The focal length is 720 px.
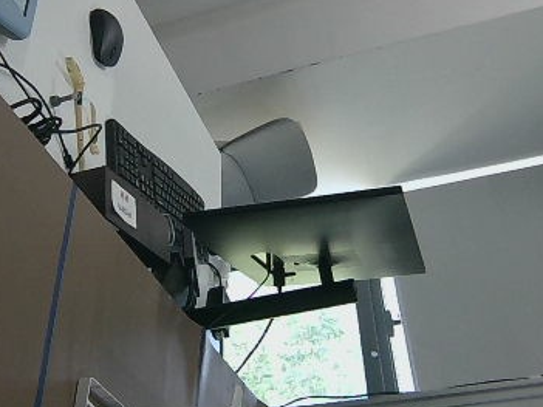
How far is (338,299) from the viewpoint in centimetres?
123.3

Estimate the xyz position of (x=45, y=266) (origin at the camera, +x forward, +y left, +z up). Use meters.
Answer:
(0.714, 0.229, -0.065)

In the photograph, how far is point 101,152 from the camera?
114.6 cm

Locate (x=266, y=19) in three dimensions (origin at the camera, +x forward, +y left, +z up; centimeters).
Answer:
(253.1, 1.6, 65.1)

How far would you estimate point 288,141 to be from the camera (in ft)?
7.817

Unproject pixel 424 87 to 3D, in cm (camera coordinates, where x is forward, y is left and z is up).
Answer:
(250.5, -51.6, 39.6)

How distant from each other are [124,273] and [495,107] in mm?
2022

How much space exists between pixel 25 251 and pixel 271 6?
79.85 inches

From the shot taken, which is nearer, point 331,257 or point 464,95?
point 331,257

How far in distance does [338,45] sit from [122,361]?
68.51 inches

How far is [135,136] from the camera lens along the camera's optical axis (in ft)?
4.271

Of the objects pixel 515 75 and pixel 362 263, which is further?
pixel 515 75

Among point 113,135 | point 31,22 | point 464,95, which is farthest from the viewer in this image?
point 464,95

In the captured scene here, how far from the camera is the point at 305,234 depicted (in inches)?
44.50

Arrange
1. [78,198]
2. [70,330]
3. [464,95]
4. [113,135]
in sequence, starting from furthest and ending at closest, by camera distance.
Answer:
[464,95] → [113,135] → [78,198] → [70,330]

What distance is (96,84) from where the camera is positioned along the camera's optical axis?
3.857 ft

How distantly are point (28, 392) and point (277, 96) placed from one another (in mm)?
1937

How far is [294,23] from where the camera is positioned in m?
2.487

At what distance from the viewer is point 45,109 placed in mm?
985

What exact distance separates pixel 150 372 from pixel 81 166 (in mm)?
329

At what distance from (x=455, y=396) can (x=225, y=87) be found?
4.644 feet

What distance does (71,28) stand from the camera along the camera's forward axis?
1122 millimetres

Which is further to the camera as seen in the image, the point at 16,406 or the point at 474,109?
the point at 474,109
